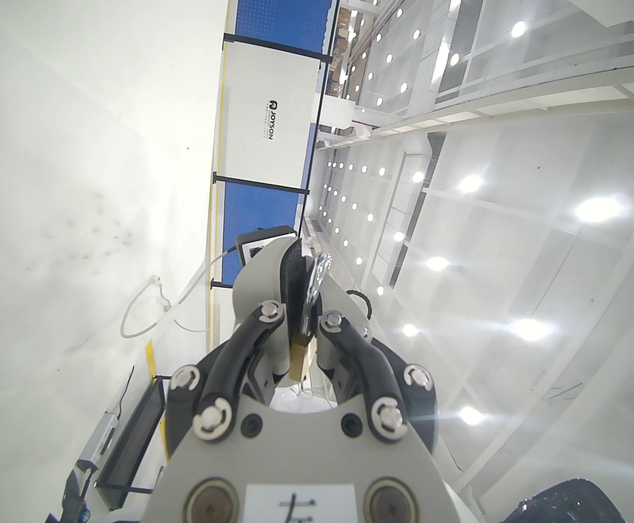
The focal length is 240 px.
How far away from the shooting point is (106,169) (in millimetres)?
196

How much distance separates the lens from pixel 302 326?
118 mm

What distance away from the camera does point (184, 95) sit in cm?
32.7

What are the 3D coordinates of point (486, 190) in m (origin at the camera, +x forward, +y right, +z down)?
(4.106, 3.181, -1.266)

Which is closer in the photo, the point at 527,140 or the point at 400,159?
the point at 527,140

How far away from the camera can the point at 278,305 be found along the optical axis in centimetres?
9.7

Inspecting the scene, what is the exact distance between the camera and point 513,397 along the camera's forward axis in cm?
361.1

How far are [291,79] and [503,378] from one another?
17.600 ft

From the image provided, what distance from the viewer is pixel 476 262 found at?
13.745 ft

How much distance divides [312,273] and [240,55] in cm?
313.0

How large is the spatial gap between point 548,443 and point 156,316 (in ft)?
18.060

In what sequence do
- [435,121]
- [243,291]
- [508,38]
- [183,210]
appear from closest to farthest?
[243,291] < [183,210] < [508,38] < [435,121]

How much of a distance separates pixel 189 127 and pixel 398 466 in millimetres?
459

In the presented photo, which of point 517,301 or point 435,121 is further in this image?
point 435,121

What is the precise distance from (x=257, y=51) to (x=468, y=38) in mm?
4329

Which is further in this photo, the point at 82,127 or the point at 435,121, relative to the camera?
the point at 435,121

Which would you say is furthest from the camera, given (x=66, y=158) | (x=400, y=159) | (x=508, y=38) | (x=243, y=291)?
(x=400, y=159)

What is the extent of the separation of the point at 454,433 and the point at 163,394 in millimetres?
5113

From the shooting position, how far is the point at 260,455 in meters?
0.052

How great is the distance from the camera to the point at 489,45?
11.943 ft

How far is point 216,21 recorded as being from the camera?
37.8 cm

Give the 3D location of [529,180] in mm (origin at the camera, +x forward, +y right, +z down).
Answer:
(3521, 3484, -1288)

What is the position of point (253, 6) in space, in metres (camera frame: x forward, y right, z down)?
(2.146, -0.544, -2.506)
